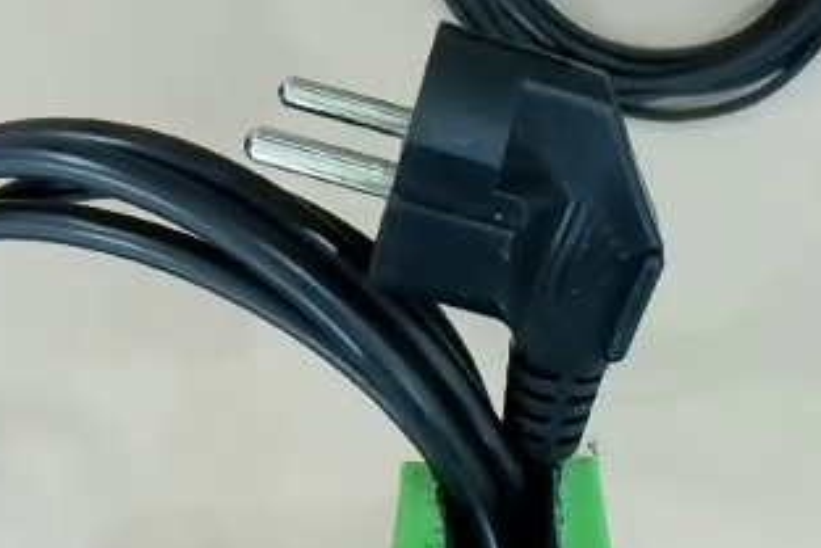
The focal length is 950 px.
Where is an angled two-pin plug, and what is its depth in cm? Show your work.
Location: (518, 218)
Edges: (401, 292), (612, 98)
Size in pixels = √((612 − 401)² + (292 − 98)²) = 287 px
Real size ≈ 3.5 cm
Depth = focal length × real size ÷ size in pixels = 950 × 3.5 ÷ 287 = 11.6 cm
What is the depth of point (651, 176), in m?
0.32
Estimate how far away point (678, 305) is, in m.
0.33
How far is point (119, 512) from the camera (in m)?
0.35
